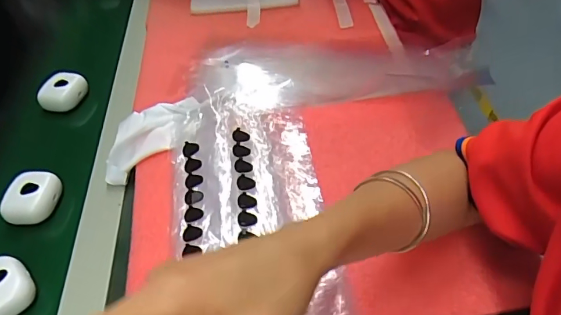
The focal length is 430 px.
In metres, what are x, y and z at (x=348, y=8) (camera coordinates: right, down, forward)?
(0.099, -0.212, 0.642)

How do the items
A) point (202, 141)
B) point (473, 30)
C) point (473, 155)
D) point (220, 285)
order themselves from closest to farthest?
point (220, 285)
point (473, 155)
point (202, 141)
point (473, 30)

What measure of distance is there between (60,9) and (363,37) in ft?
3.781

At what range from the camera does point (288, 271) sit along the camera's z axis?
191 mm

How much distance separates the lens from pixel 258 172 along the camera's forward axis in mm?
423

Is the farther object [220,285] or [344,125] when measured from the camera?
[344,125]

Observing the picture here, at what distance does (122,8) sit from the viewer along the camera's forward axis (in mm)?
867

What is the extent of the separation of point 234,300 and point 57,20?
1478mm

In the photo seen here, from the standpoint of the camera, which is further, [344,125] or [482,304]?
[344,125]

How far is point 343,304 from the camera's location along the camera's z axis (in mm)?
334

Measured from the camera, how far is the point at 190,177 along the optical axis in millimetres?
421

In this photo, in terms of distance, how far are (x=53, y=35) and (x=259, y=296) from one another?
1.474 metres

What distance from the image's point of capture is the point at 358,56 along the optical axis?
57.5 centimetres

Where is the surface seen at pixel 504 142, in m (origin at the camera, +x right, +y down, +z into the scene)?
(0.150, -0.010, 0.284)

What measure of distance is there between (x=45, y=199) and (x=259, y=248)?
0.334 m

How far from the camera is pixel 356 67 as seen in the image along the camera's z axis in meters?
0.560

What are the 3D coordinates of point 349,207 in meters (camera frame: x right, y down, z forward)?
(0.042, 0.031, 0.259)

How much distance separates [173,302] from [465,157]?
0.782 feet

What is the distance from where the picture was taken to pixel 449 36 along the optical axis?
0.731 m

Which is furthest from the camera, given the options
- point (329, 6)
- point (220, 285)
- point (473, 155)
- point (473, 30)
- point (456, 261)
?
point (473, 30)

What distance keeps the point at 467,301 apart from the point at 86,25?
4.864ft

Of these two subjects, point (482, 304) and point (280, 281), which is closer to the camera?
point (280, 281)

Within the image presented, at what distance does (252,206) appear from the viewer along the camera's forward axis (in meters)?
0.400
